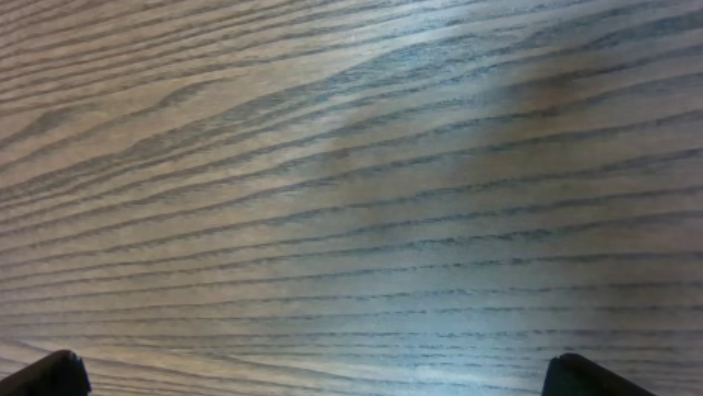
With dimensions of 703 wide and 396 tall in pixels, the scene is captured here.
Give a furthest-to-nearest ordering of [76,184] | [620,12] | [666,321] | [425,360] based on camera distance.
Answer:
[76,184] → [425,360] → [666,321] → [620,12]

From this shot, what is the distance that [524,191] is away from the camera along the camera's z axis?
0.532ft

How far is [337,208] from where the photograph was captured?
182mm

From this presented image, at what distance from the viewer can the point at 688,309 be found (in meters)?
0.159

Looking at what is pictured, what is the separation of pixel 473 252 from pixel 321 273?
0.058m

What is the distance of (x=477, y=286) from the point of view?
0.176m

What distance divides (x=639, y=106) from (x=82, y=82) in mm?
204

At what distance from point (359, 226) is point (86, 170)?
0.127 m

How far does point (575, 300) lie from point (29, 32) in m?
0.238

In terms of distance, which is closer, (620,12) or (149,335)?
(620,12)

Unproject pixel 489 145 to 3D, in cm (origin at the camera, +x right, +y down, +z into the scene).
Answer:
(4.4, -1.7, 16.1)

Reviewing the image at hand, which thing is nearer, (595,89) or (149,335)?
(595,89)

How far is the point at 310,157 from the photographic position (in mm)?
179

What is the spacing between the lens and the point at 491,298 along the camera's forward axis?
176mm

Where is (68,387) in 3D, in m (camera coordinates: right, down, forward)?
(-0.052, 0.035, 0.085)

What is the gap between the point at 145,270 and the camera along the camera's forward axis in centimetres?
21.8

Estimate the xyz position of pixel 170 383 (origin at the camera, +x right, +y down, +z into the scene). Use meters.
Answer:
(-0.089, 0.092, 0.234)

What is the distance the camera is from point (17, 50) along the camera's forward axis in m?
0.202

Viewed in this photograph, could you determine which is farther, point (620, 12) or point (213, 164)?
point (213, 164)

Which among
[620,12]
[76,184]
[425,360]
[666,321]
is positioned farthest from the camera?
[76,184]

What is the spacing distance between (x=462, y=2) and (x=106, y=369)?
24.0cm

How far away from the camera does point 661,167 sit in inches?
5.89
